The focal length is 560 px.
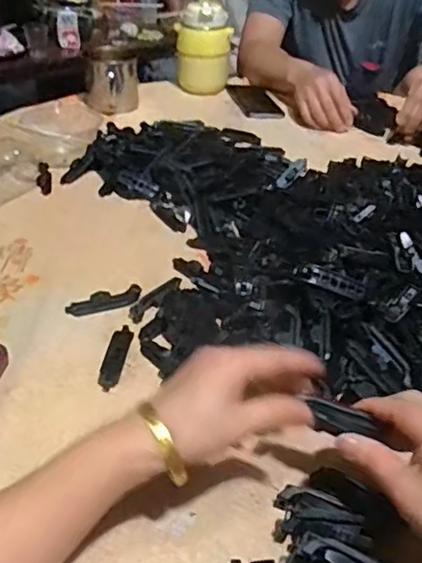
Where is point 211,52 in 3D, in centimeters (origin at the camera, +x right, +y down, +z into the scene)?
(0.1, -41.0, 100.9)

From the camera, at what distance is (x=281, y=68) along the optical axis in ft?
3.291

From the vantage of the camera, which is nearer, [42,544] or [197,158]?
[42,544]

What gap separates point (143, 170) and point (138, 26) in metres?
1.023

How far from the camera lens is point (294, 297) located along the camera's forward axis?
51.9cm

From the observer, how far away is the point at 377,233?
0.571 metres

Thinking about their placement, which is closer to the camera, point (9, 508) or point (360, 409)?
point (9, 508)

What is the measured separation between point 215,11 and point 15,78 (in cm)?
59.4

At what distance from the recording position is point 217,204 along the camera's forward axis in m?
0.673

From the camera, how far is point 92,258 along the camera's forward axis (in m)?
0.626

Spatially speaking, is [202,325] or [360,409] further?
[202,325]

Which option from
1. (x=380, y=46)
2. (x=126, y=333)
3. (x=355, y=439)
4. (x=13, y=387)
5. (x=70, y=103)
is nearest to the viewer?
(x=355, y=439)

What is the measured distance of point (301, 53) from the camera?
3.960 feet

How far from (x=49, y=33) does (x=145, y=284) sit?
111.9 cm

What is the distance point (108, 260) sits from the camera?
0.625m

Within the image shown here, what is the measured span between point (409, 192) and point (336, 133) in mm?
297

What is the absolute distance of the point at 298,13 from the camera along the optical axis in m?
1.173

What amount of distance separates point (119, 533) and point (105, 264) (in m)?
0.311

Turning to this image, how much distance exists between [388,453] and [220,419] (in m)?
0.108

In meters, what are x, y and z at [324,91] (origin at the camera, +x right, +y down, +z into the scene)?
(0.185, -0.309, 0.907)

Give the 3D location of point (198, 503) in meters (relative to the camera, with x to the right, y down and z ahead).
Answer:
(-0.009, 0.160, 0.397)

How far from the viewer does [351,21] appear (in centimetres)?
116.2

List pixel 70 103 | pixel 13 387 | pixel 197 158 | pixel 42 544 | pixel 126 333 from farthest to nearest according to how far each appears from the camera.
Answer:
pixel 70 103
pixel 197 158
pixel 126 333
pixel 13 387
pixel 42 544
